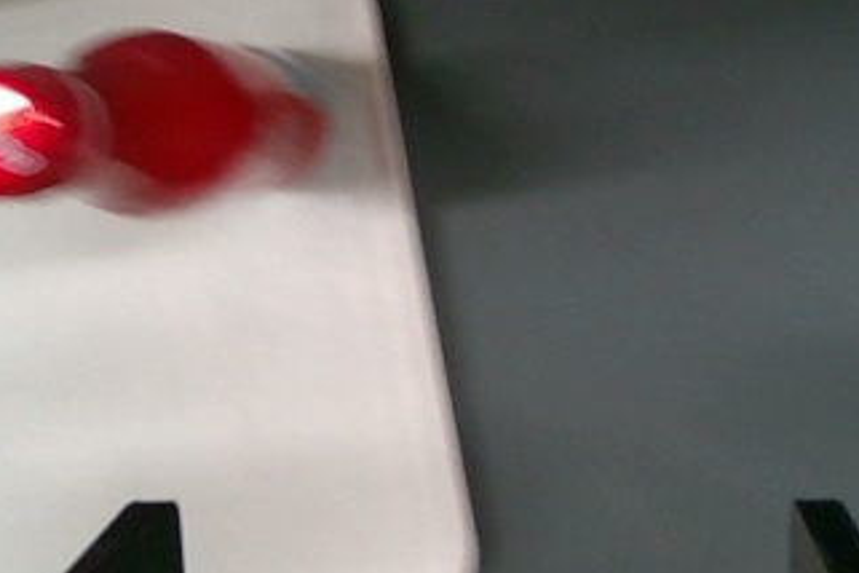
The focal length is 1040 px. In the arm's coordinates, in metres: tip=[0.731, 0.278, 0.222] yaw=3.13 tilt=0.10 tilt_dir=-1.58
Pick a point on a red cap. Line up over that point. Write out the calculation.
Red cap: pixel (6, 132)
Spot straight below the gripper: (518, 292)
Gap right in the image: about -0.096 m
Gap up in the image: about 0.061 m
Image right, in the arm's axes = (cos(yaw), sin(yaw)) = (cos(3.13), sin(3.13)) = (-1.000, 0.012)
Image up, in the arm's axes = (-sin(yaw), cos(yaw)) = (-0.012, -1.000)
Move = gap right * image right + gap up * image up = -0.096 * (-1.000, 0.012) + 0.061 * (-0.012, -1.000) = (0.095, -0.062) m
Target = tip + move = (0.731, 0.278) + (0.095, -0.062) = (0.826, 0.216) m
Length of the move = sqrt(0.095^2 + (-0.062)^2) = 0.113 m
Lined up before the move (within 0.02 m)? 0.113 >= 0.02, so no
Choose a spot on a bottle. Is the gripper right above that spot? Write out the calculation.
Bottle: pixel (161, 119)
Spot straight below the gripper: (518, 292)
Gap right in the image: about -0.083 m
Gap up in the image: about 0.064 m
Image right, in the arm's axes = (cos(yaw), sin(yaw)) = (cos(3.13), sin(3.13)) = (-1.000, 0.012)
Image up, in the arm's axes = (-sin(yaw), cos(yaw)) = (-0.012, -1.000)
Move = gap right * image right + gap up * image up = -0.083 * (-1.000, 0.012) + 0.064 * (-0.012, -1.000) = (0.082, -0.065) m
Target = tip + move = (0.731, 0.278) + (0.082, -0.065) = (0.813, 0.213) m
Length of the move = sqrt(0.082^2 + (-0.065)^2) = 0.105 m
Lined up (within 0.02 m)? 0.105 >= 0.02, so no
